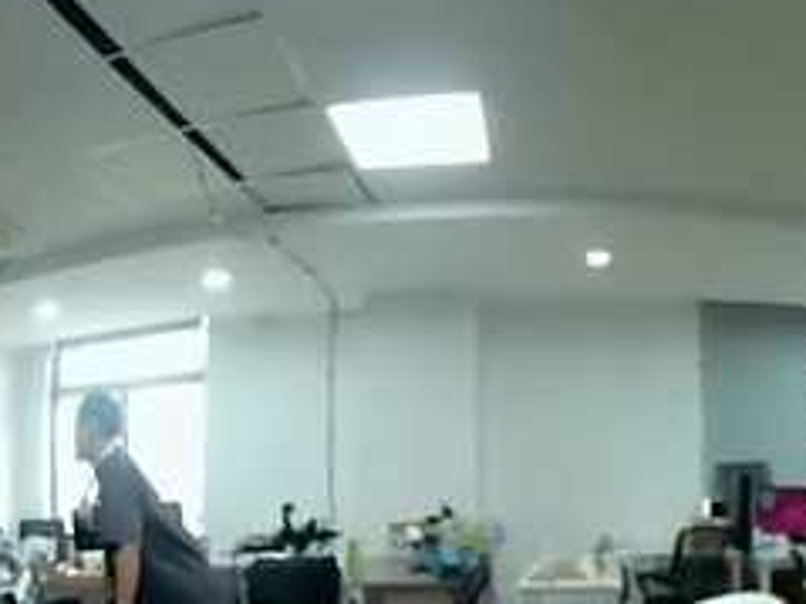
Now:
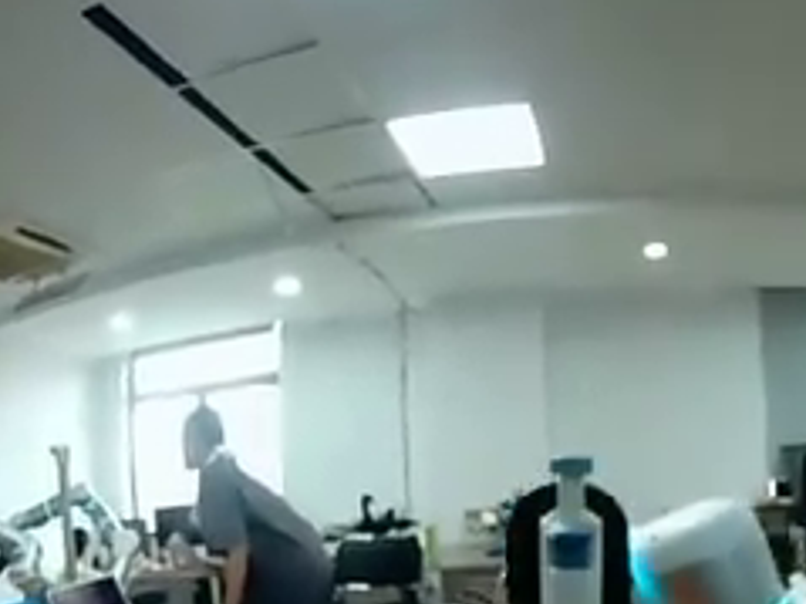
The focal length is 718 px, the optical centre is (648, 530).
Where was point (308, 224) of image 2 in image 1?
[240, 214]
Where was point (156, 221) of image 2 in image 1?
[84, 203]
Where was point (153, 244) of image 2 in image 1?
[80, 229]
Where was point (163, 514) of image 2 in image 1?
[82, 515]
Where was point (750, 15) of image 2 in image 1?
[724, 9]
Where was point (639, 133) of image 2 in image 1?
[592, 132]
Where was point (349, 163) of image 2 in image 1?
[285, 150]
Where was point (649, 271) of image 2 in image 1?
[590, 278]
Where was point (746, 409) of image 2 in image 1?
[683, 425]
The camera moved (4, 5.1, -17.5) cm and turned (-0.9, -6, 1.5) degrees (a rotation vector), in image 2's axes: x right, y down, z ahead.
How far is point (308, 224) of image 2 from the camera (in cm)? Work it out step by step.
In image 1: (240, 214)
Lens distortion: too large to triangulate
Depth ~ 329.7 cm
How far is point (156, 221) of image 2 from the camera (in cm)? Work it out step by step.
In image 1: (84, 203)
Lens distortion: too large to triangulate
Depth ~ 273.9 cm
